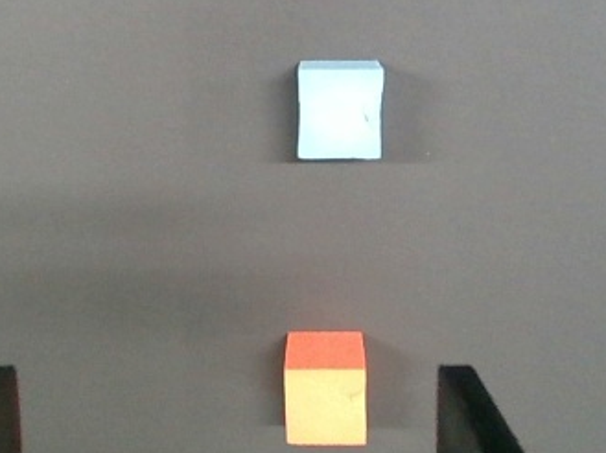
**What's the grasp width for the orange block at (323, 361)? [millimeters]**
Approx. 59 mm.

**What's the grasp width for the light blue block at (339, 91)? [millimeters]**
Approx. 53 mm.

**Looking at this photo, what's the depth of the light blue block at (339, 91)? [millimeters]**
Approx. 477 mm.

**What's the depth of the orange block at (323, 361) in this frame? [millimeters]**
Approx. 532 mm.

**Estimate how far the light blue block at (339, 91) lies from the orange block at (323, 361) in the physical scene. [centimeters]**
Approx. 20.6 cm.

